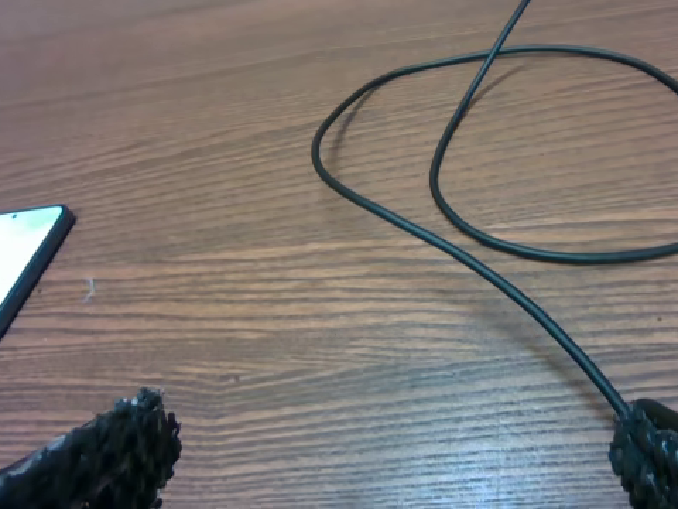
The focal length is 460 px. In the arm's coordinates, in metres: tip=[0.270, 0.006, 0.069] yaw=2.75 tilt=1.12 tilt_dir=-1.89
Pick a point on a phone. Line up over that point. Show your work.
Phone: at (7, 242)
Where the gripper would land: (437, 502)
Offset right in the picture ≈ -0.255 m
Offset up in the picture ≈ 0.143 m
Picture right, in the arm's axes = (cos(yaw), sin(yaw)) = (cos(2.75), sin(2.75)) = (-0.924, 0.382)
Picture up, in the arm's axes = (-sin(yaw), cos(yaw)) = (-0.382, -0.924)
Move = offset right × picture right + offset up × picture up = -0.255 × (-0.924, 0.382) + 0.143 × (-0.382, -0.924) = (0.181, -0.230) m
New position = tip + move = (0.270, 0.006) + (0.181, -0.230) = (0.451, -0.224) m
Length of the move = √(0.181² + (-0.230)²) = 0.293 m
Lined up already (within 0.02 m)? 0.293 ≥ 0.02, so no
